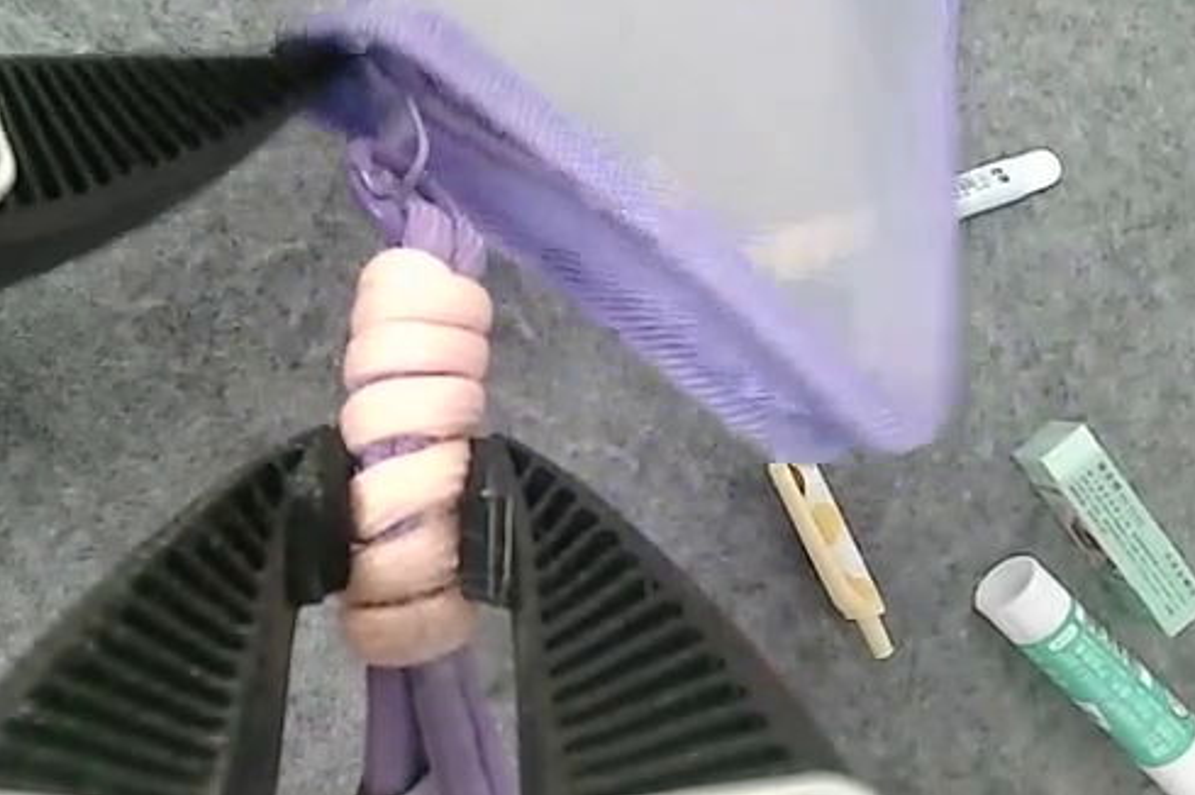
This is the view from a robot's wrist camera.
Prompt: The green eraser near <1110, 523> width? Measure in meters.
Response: 0.018 meters

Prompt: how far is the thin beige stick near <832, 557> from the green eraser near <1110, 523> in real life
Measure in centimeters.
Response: 7.6 centimeters

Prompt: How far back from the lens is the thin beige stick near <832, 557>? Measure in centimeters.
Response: 28.6 centimeters

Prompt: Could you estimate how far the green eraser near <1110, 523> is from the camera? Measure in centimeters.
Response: 29.2 centimeters

